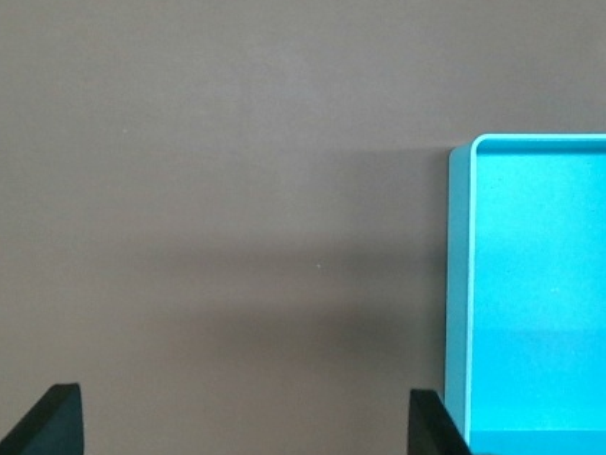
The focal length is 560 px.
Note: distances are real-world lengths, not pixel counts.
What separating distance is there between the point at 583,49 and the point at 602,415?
380mm

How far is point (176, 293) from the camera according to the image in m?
0.582

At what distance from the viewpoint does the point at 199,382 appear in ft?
1.949

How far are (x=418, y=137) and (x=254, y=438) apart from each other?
36.0 cm

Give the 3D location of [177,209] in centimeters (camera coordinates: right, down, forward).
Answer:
(-12.9, -1.9, 57.2)

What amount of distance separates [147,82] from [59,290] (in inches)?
9.27

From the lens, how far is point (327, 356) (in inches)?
23.32

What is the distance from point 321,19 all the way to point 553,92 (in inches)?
9.69

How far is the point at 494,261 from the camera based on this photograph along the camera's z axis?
0.580 metres

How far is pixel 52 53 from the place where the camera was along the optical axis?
551mm

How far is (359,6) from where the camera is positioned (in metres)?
0.550

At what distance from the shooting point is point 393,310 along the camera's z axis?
0.587m

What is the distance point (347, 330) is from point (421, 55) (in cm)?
29.2

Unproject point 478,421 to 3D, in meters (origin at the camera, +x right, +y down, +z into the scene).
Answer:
(0.184, 0.203, 0.599)

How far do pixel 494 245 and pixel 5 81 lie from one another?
53.0 cm

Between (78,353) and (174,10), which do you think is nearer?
(174,10)

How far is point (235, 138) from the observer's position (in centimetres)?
56.4

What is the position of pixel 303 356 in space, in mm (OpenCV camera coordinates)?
(0, 134, 592)

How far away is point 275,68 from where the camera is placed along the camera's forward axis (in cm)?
55.6
